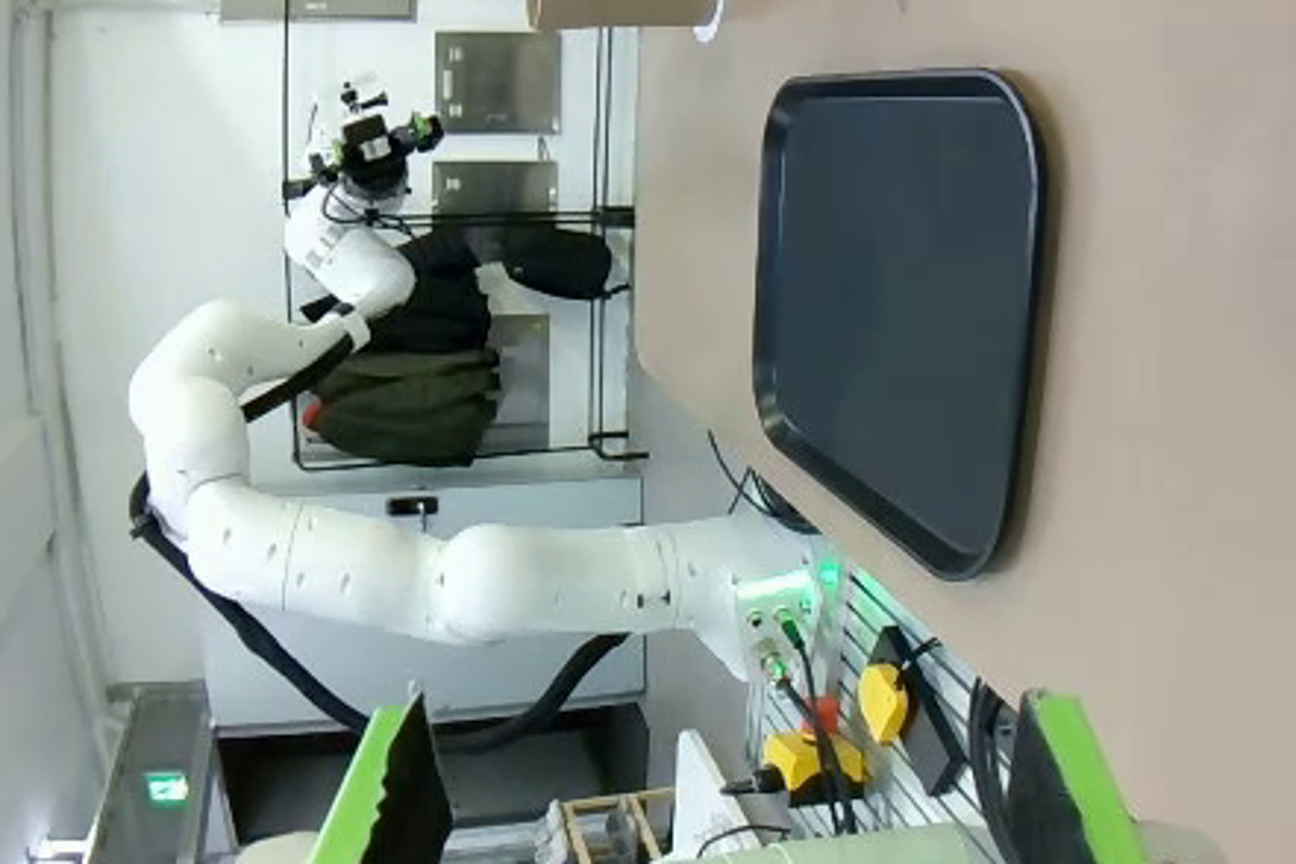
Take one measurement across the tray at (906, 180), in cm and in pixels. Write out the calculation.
Actual size ≈ 26.4 cm
Edges: (886, 533), (909, 75)
Size in the image = √((909 − 886)² + (533 − 75)²) = 459 px
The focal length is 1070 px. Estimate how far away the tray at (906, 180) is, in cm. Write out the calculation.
Depth = focal length × actual size / size in the image = 1070 × 26.4 / 459 = 61.5 cm
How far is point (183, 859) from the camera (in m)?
3.800
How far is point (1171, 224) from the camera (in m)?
0.390
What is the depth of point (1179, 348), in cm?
39.1
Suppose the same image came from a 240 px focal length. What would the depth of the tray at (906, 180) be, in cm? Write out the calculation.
Depth = focal length × actual size / size in the image = 240 × 26.4 / 459 = 13.8 cm
